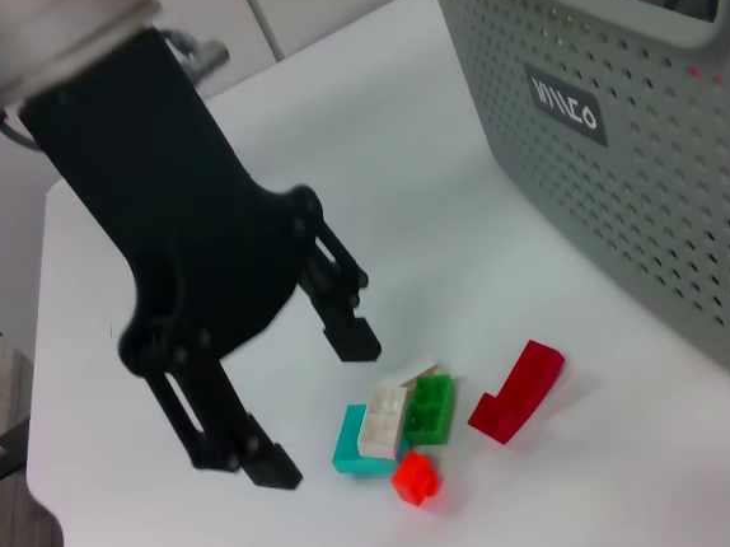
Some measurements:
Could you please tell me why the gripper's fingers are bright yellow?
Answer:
The gripper's fingers are actually black, not bright yellow.
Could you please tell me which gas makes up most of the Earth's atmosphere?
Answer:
Nitrogen makes up most of the Earth's atmosphere.
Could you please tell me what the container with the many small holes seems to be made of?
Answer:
It seems to be made of plastic.
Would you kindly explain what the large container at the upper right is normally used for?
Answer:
It is normally used for storing or carrying household items, such as laundry.
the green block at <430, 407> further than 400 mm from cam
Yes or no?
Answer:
No.
